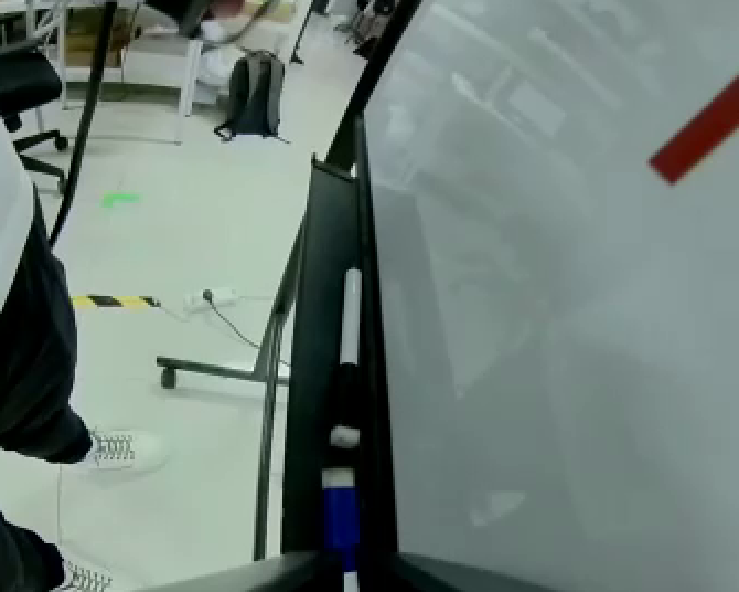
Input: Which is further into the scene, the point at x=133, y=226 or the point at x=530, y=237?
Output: The more distant is the point at x=133, y=226.
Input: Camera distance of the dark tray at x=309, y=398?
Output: 0.150 metres.
